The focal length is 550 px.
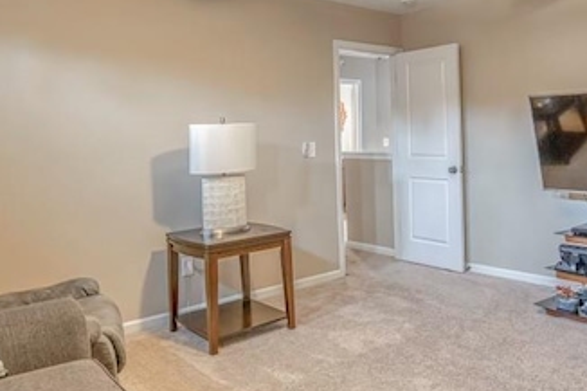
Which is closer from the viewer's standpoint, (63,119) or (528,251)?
(63,119)

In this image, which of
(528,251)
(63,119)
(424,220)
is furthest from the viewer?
(424,220)

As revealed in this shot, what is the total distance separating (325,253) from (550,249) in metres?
1.86

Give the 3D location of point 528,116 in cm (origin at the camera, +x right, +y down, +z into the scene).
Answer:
(191, -63, 418)

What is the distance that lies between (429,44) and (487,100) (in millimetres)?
854

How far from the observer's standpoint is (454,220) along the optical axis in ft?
15.6

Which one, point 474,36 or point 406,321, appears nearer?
point 406,321

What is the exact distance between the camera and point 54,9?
3505mm

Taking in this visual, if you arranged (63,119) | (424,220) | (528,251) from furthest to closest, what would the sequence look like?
(424,220) → (528,251) → (63,119)

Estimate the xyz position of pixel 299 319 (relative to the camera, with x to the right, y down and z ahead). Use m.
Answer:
(0.07, 0.83, 3.89)

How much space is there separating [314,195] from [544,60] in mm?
2189

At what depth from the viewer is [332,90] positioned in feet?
15.5

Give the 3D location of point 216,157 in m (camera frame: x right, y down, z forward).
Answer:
(-0.45, -0.25, 3.56)

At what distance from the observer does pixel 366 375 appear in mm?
2963

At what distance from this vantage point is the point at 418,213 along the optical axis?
510 cm

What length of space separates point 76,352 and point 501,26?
3.77 m

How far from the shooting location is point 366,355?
3217 mm

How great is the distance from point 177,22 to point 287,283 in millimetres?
1942

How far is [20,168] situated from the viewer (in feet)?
11.4

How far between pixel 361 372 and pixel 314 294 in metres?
1.48

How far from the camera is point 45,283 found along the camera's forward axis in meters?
3.62

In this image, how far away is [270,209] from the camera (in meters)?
4.50
